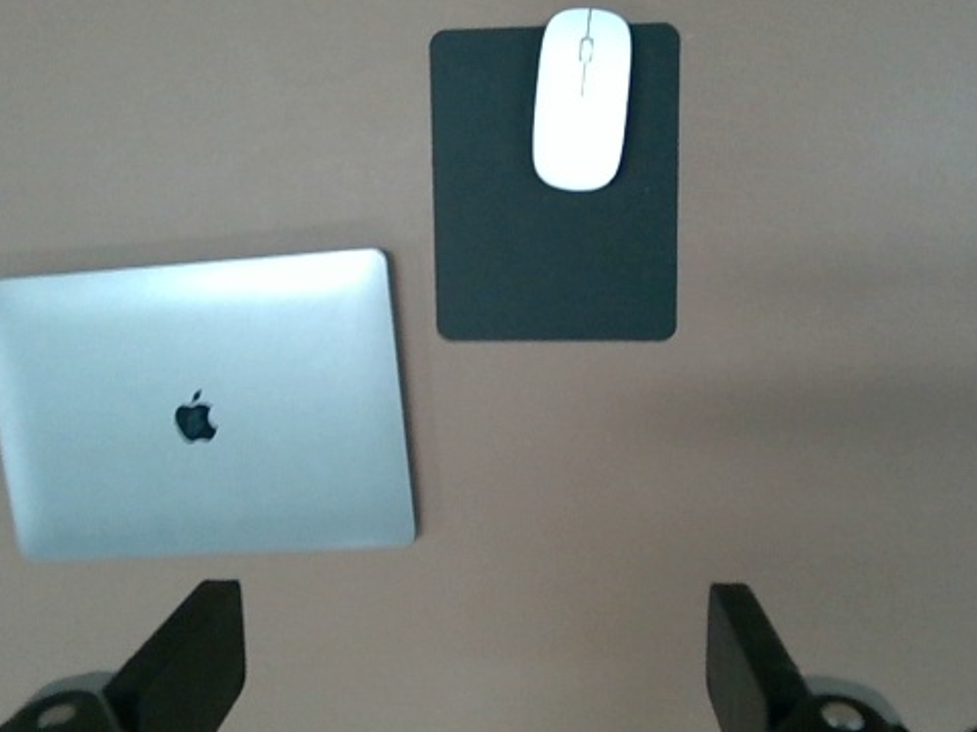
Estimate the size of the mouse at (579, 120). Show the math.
Physical size: about 11.4 cm
Edge pixels: (573, 191), (590, 8)
Size in pixels = sqrt((590 - 573)^2 + (191 - 8)^2) = 184 px
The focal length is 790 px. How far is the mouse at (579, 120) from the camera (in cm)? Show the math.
Distance from the camera = focal length * physical size / size in pixels = 790 * 11.4 / 184 = 48.9 cm
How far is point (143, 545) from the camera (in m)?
0.585
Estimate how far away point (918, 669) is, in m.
0.561
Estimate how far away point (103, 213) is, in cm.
55.6
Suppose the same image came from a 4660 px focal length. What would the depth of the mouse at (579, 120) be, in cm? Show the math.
Distance from the camera = focal length * physical size / size in pixels = 4660 * 11.4 / 184 = 288.7 cm
